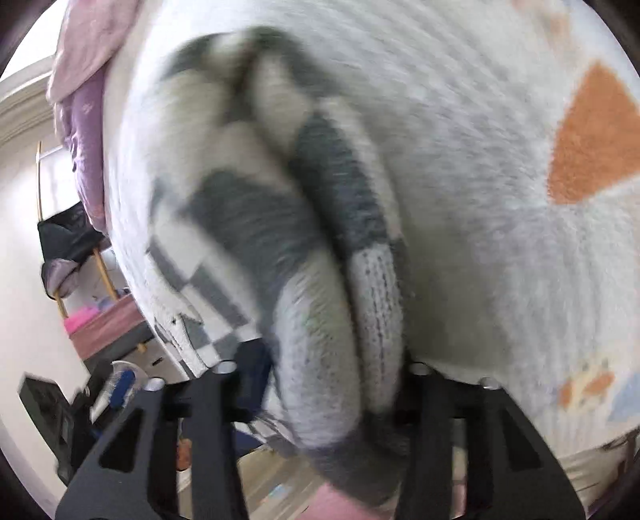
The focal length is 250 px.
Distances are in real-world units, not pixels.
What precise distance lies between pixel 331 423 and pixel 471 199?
102 millimetres

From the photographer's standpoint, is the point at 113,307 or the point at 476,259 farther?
the point at 113,307

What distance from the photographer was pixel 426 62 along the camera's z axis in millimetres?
69

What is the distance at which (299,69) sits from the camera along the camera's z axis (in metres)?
0.097

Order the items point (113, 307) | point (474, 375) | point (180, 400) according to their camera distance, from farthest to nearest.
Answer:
1. point (113, 307)
2. point (474, 375)
3. point (180, 400)

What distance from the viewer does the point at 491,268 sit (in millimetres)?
92

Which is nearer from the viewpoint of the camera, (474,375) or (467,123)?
(467,123)

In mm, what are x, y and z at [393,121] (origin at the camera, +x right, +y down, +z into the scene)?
(32, -60, 90)

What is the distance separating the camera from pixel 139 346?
1.288 metres

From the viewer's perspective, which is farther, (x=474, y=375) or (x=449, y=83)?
(x=474, y=375)

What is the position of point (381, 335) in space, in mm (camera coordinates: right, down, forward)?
(21, 25, 79)

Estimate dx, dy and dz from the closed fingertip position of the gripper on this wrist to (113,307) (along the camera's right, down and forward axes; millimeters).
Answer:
(-1396, 275, 1099)

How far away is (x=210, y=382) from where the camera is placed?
0.234 ft

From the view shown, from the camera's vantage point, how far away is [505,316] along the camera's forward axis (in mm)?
94

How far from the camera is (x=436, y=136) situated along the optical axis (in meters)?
0.084

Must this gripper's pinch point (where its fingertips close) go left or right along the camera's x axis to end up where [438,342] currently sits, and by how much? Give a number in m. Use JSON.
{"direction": "right", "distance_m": 0.066}

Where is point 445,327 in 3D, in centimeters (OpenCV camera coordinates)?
(6.7, 3.5, 11.7)

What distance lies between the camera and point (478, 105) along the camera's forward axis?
0.067 meters

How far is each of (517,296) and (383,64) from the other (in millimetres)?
121

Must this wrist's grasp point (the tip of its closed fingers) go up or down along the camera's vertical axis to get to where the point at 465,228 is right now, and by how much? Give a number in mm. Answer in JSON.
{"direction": "up", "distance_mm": 51}

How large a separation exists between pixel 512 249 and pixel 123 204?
2.107 feet

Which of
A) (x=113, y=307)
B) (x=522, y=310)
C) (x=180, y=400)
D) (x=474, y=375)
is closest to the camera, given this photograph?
(x=180, y=400)

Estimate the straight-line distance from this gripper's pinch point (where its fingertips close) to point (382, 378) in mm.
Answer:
55

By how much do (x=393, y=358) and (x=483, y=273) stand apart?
5.9 cm

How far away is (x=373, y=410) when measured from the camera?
7.8 cm

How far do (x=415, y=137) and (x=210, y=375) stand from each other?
123 mm
